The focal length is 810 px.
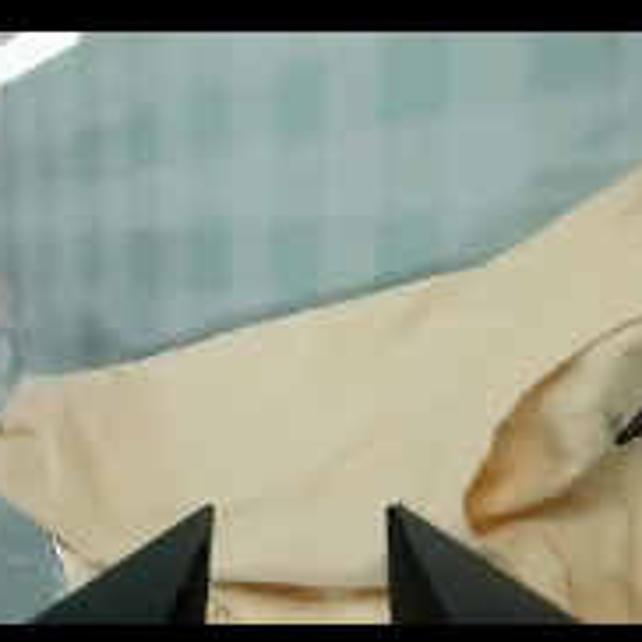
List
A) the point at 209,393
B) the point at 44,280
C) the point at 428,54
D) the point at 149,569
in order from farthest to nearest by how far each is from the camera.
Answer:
the point at 44,280
the point at 209,393
the point at 428,54
the point at 149,569

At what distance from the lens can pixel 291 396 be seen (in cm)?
41.4

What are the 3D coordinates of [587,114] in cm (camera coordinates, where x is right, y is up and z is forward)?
(9.6, 7.4, 30.0)

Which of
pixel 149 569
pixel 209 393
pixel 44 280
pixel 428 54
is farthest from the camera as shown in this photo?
pixel 44 280

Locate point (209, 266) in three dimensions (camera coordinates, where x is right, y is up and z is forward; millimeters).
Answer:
(-66, 32, 481)

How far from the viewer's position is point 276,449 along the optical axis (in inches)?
16.36

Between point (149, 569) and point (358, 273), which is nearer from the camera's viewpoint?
point (149, 569)

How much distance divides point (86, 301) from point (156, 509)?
0.20 metres

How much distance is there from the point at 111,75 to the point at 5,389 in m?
0.32

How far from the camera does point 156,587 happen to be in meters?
0.14

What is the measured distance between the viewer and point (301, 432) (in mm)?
405

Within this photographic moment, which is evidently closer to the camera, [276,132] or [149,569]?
[149,569]

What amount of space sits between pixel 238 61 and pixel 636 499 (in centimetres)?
30.9

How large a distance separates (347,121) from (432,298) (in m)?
0.10

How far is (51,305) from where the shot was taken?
647 millimetres

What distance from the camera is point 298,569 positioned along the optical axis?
375mm

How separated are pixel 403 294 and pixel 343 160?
7.7 centimetres

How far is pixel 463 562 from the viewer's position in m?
0.15

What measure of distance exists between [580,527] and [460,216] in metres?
0.13

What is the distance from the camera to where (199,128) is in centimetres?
48.6

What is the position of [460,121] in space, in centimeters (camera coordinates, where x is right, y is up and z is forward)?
(5.7, 8.2, 34.2)

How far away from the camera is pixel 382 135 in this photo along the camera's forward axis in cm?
37.5

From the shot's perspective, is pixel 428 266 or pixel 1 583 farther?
pixel 1 583
